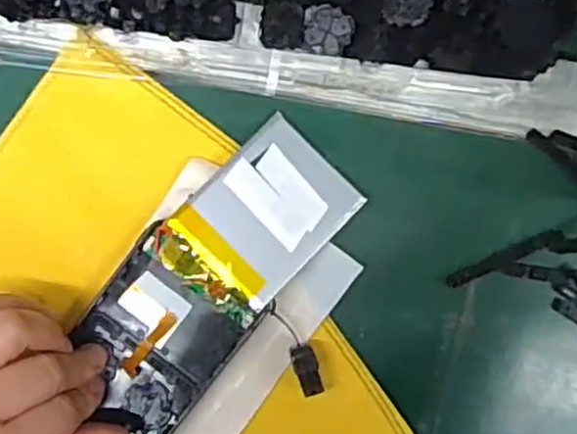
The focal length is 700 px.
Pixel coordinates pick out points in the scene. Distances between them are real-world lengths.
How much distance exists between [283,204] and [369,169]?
5.0 cm

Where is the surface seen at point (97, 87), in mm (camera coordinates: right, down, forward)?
(-94, -62, 341)

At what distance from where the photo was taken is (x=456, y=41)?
350 mm

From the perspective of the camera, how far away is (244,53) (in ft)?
1.16

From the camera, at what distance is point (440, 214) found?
36.6cm

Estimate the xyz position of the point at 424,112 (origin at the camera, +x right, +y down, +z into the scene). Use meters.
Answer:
(0.066, -0.050, 0.365)

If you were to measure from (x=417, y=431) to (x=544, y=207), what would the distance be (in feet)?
0.43

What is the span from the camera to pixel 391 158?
0.36m

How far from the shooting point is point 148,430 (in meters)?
0.34

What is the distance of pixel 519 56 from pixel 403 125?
0.06 metres

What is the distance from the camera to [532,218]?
369 mm

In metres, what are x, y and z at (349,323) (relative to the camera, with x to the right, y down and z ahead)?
(0.031, 0.055, 0.358)

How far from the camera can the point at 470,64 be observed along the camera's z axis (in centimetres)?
35.0

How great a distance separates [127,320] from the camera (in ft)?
1.12

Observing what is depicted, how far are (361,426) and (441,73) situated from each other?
7.03 inches

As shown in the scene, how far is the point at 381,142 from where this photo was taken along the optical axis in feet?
1.20

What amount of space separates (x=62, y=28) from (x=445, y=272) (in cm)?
23.0

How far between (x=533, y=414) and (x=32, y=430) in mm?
256
